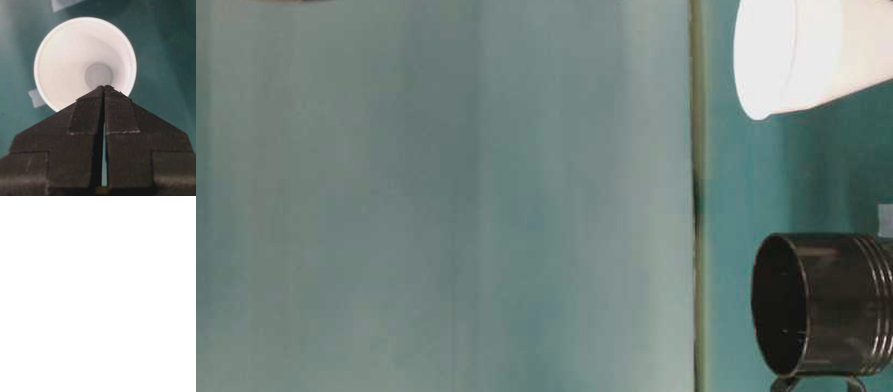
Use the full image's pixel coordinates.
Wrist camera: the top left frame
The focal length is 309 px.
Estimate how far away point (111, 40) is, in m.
0.259
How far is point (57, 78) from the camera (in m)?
0.264
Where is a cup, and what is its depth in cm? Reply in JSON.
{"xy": [85, 63], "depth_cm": 30.2}
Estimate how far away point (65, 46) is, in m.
0.266
